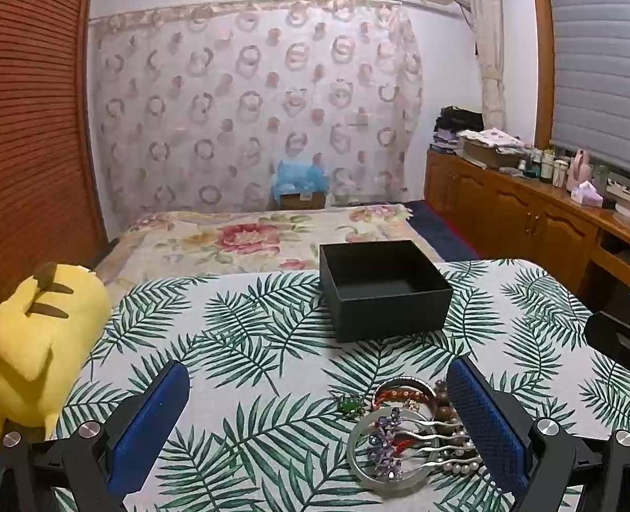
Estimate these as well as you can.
At what distance from the camera does pixel column 510, row 50 appear (feet)?
5.2 feet

Need depth of pixel column 433, row 222 from the camera. Use feet.
4.6 feet

Quick one: depth of pixel column 270, row 124 (feet)?
6.6 feet

Between pixel column 226, row 25 and pixel column 579, row 223, which is at greater depth?
pixel column 226, row 25

